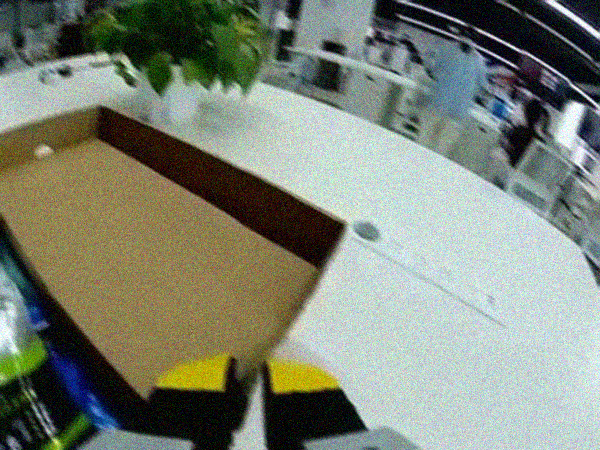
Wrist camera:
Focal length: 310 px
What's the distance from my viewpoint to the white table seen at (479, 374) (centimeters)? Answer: around 26.5 cm
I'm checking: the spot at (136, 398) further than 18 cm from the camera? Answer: no
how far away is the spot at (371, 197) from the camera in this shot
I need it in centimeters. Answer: around 50.3 cm
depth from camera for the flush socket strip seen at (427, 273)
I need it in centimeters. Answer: around 37.9 cm
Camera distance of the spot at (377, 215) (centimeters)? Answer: around 46.0 cm
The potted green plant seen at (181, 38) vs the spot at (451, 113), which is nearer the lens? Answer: the potted green plant seen at (181, 38)
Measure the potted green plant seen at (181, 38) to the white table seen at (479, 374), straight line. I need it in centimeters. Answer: around 63.9 cm
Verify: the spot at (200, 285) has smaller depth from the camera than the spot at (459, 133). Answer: yes
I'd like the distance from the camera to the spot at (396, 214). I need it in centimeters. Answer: around 48.2 cm
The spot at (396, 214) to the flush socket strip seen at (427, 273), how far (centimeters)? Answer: around 13.1 cm
